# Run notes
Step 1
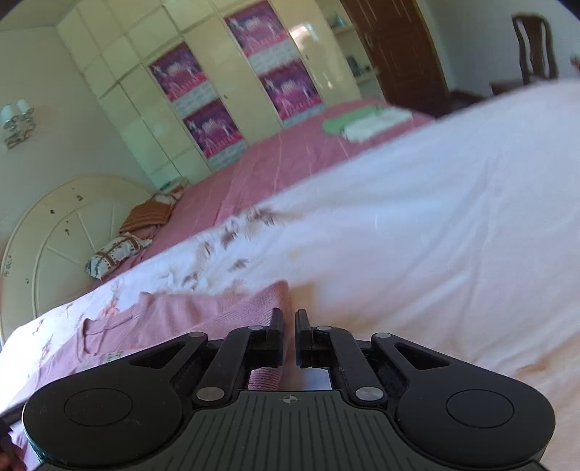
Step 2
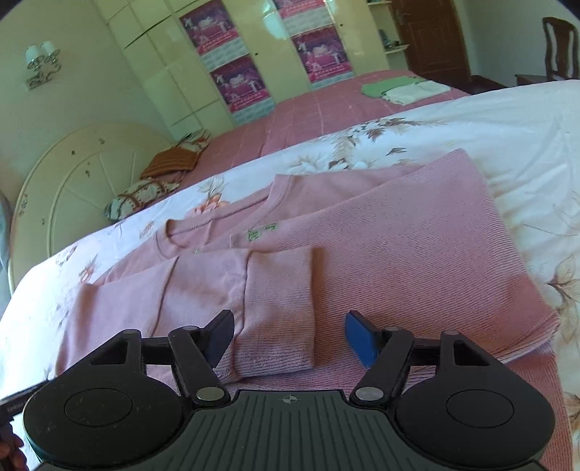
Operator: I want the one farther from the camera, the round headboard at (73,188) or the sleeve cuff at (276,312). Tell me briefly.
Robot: The round headboard is further away.
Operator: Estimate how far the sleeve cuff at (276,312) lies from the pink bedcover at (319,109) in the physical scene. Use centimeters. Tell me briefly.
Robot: My estimate is 133 centimetres.
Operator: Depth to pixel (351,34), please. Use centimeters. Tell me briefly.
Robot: Roughly 165 centimetres from the viewpoint.
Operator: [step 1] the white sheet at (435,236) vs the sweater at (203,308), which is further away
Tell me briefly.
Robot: That would be the sweater.
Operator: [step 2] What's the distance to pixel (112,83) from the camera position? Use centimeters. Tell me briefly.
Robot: Around 147 centimetres.
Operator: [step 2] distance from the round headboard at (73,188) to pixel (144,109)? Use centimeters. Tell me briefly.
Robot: Just about 118 centimetres.
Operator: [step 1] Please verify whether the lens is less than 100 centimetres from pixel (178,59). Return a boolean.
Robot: False
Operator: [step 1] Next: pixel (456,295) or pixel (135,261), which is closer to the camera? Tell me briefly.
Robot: pixel (456,295)
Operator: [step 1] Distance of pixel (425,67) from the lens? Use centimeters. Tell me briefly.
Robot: The camera is 213 centimetres from pixel (425,67).
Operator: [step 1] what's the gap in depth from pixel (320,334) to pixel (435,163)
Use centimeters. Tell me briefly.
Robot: Pixel (435,163) is farther by 14 centimetres.
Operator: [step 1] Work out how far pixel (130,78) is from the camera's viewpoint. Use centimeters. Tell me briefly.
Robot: Depth: 169 centimetres.
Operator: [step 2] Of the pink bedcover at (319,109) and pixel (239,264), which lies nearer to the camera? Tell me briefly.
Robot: Pixel (239,264), I think.
